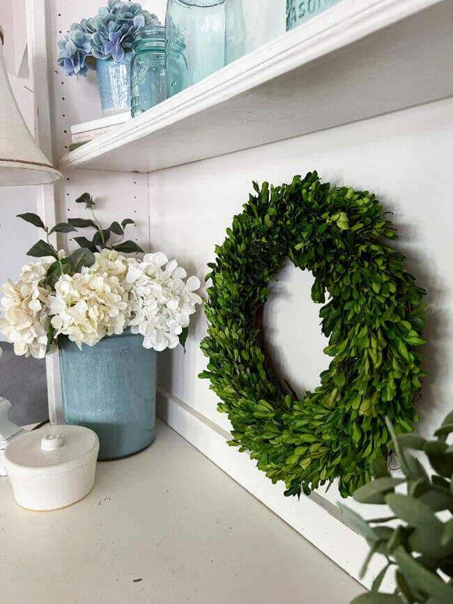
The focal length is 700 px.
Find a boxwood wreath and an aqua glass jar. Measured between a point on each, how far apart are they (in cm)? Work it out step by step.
Boxwood wreath: at (348, 320), depth ≈ 78.9 cm
Aqua glass jar: at (148, 70), depth ≈ 100.4 cm
Difference in the image plane ≈ 43.5 cm
Depth difference = 100.4 - 78.9 = 21.5 cm
Distance = √(difference in the image plane² + depth difference²) = √(43.5² + 21.5²) = 48.5 cm
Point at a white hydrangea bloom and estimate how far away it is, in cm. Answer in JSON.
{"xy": [160, 299], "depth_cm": 106.6}
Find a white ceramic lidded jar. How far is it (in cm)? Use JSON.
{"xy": [52, 466], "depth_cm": 98.4}
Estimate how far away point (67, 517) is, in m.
0.99
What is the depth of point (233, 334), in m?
0.94
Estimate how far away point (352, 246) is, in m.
0.79
